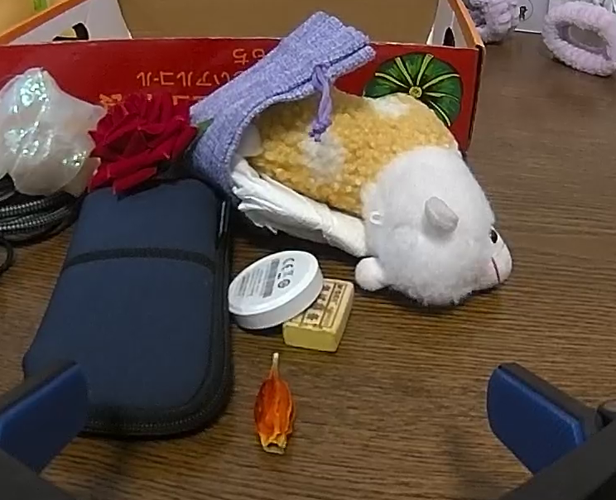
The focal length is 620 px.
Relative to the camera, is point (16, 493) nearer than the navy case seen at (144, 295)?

Yes

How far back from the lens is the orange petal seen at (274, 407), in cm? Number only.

19.8

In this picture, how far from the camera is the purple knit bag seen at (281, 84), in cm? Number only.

24.9

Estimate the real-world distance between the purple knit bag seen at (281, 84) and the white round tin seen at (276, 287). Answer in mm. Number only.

84

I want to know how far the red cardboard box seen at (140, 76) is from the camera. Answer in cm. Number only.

36.1

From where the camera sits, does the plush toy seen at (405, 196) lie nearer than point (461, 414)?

No

